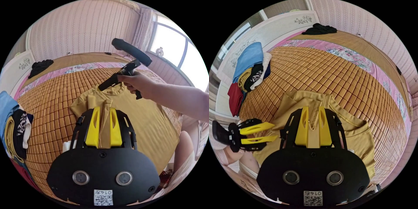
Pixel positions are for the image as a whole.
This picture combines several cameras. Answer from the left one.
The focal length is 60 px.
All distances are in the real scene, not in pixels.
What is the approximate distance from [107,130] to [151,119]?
0.233 m

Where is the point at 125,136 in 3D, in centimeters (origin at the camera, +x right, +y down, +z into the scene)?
(2.4, 3.6, 6.8)

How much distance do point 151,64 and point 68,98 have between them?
2004mm

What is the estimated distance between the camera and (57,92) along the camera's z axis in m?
0.289

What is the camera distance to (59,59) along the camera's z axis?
74.3 cm

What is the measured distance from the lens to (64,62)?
618 millimetres

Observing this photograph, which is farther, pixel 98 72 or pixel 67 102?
pixel 98 72

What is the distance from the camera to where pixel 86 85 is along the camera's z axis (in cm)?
34.6

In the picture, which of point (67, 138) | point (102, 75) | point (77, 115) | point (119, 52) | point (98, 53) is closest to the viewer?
point (67, 138)

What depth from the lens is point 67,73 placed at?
43.0cm

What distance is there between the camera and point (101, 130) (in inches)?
8.32

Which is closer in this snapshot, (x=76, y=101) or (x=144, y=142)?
(x=144, y=142)

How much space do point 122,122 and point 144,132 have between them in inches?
8.44

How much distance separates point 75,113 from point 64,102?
88 millimetres

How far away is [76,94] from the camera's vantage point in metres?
0.294

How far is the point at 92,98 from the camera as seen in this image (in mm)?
288

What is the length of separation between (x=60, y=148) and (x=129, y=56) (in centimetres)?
228.8

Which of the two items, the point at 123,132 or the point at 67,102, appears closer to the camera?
the point at 123,132

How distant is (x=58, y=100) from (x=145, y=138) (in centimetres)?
44.3

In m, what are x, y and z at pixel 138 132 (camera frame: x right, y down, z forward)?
(0.137, 0.105, 0.218)

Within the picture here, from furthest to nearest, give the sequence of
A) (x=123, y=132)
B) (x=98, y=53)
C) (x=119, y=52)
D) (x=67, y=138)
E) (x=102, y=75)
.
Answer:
(x=119, y=52)
(x=98, y=53)
(x=102, y=75)
(x=67, y=138)
(x=123, y=132)

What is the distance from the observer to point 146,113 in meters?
0.279

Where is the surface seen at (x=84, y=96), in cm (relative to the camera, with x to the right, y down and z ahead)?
(-10.0, -5.0, 28.3)
